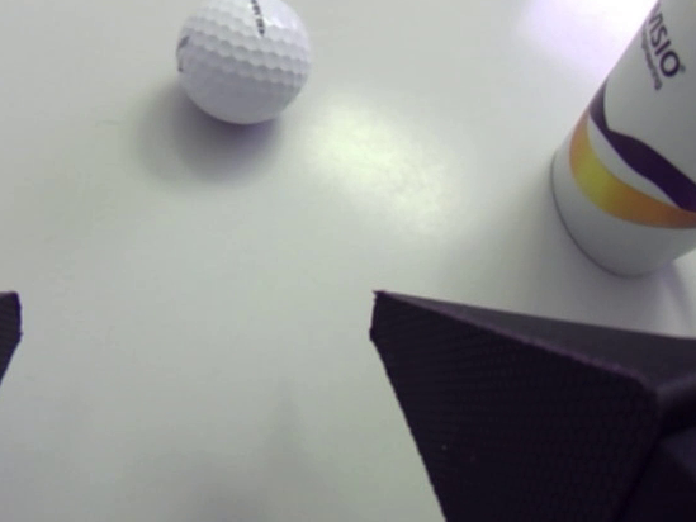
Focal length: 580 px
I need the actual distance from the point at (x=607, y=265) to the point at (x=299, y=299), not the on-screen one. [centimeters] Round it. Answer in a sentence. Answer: In the real scene, the point at (x=607, y=265) and the point at (x=299, y=299) are separated by 12 cm, point to point.
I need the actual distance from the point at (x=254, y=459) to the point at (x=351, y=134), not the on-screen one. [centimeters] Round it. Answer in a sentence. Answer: In the real scene, the point at (x=254, y=459) and the point at (x=351, y=134) are separated by 11 cm, point to point.
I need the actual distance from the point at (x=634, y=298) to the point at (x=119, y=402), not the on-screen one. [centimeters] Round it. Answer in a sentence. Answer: In the real scene, the point at (x=634, y=298) and the point at (x=119, y=402) are separated by 19 cm, point to point.
